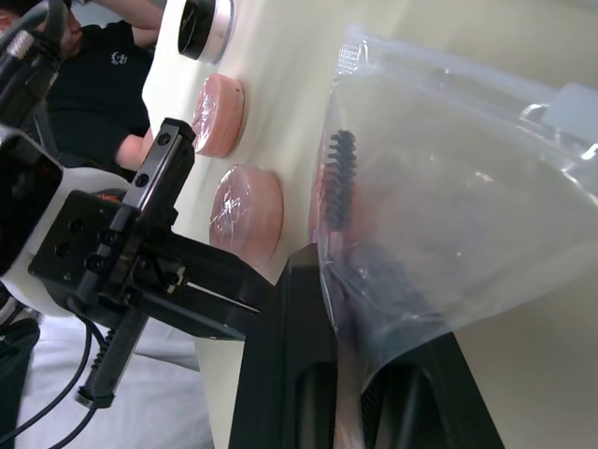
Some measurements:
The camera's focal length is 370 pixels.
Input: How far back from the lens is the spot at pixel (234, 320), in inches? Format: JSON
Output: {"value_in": 4.8}
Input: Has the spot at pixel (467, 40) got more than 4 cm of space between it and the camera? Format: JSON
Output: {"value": true}
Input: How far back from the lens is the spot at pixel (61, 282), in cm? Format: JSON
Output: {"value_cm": 12.3}
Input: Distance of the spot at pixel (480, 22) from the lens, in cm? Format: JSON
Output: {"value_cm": 9.4}
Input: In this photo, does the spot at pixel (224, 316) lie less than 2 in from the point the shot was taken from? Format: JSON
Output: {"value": false}
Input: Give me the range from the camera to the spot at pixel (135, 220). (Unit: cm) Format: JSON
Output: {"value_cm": 13.2}
